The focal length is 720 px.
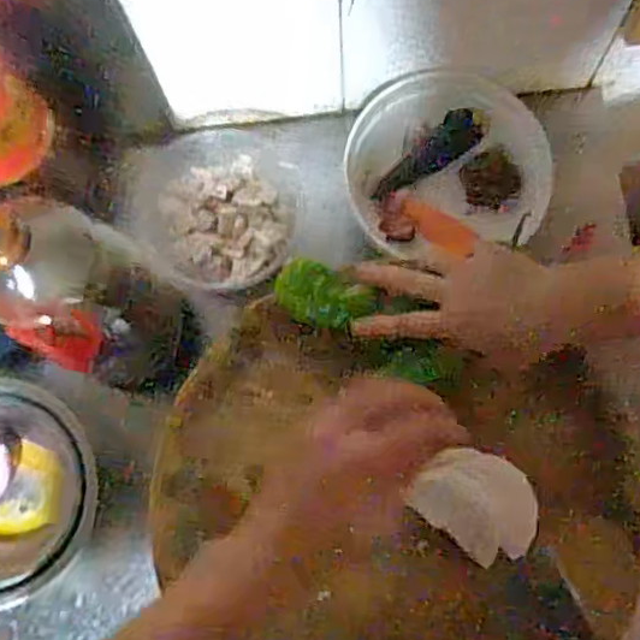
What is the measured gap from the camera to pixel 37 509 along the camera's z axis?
67.8 centimetres

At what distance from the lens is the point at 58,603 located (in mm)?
656

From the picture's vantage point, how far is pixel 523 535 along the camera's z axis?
53.2cm

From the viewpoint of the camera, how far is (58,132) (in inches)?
22.75

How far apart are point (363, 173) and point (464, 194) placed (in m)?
0.100

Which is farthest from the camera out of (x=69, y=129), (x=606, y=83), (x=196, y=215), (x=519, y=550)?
(x=606, y=83)

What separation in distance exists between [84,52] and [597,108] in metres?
0.505

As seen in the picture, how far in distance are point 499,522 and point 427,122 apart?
39.3 centimetres

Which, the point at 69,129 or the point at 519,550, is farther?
the point at 69,129

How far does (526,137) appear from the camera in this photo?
0.683 m

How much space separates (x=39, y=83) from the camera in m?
0.553

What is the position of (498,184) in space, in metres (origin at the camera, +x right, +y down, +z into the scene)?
(0.173, -0.130, 0.693)

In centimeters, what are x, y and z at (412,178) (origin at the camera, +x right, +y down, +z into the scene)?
(9.0, -13.6, 70.2)

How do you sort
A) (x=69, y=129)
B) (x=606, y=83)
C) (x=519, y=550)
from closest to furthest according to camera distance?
(x=519, y=550) < (x=69, y=129) < (x=606, y=83)

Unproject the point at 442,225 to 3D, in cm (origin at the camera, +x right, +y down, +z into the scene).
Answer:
(11.9, -9.1, 69.7)

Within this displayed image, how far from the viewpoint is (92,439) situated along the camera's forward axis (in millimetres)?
623

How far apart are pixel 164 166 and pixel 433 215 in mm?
253

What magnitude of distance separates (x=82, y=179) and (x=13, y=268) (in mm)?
162

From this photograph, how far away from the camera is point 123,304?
535mm

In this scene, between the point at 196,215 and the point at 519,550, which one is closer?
the point at 519,550

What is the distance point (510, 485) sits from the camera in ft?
1.791

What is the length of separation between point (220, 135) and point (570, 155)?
0.379 metres

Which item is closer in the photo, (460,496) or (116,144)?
(460,496)
